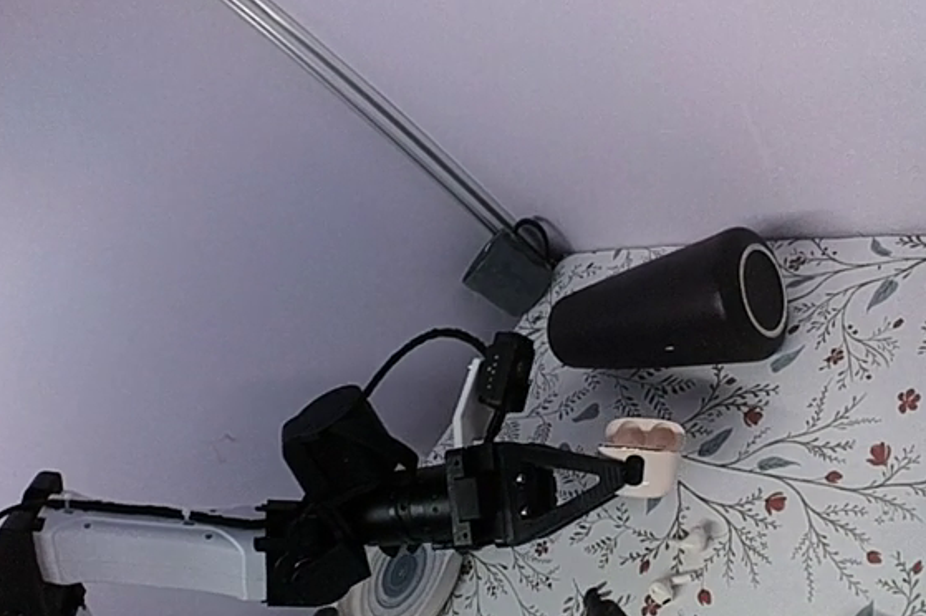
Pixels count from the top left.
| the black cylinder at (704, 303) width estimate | 81 mm |
